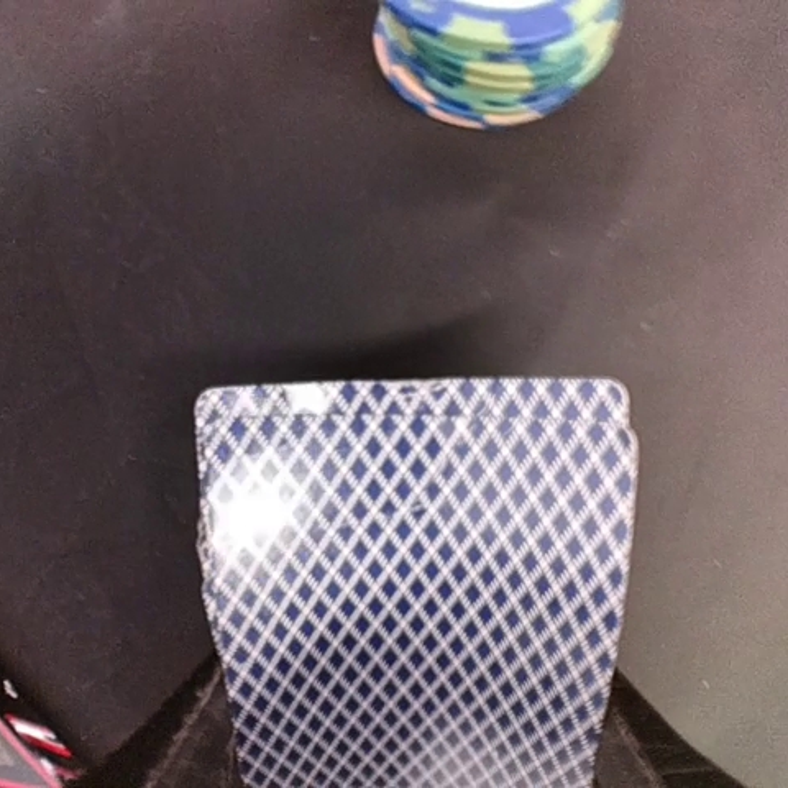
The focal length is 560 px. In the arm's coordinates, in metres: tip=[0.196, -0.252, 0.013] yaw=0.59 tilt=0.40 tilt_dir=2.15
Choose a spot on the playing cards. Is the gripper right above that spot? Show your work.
Playing cards: pixel (414, 577)
Going straight down, the gripper lands at: (408, 648)
Offset right in the picture ≈ 0.000 m
Offset up in the picture ≈ 0.027 m
Picture right, in the arm's axes = (cos(yaw), sin(yaw)) = (cos(0.59), sin(0.59)) = (0.831, 0.556)
Picture up, in the arm's axes = (-sin(yaw), cos(yaw)) = (-0.556, 0.831)
Move = offset right × picture right + offset up × picture up = 0.000 × (0.831, 0.556) + 0.027 × (-0.556, 0.831) = (-0.015, 0.022) m
New position = tip + move = (0.196, -0.252) + (-0.015, 0.022) = (0.181, -0.230) m
Distance to move = √((-0.015)² + 0.022²) = 0.027 m
Lined up (within 0.02 m)? 0.027 ≥ 0.02, so no
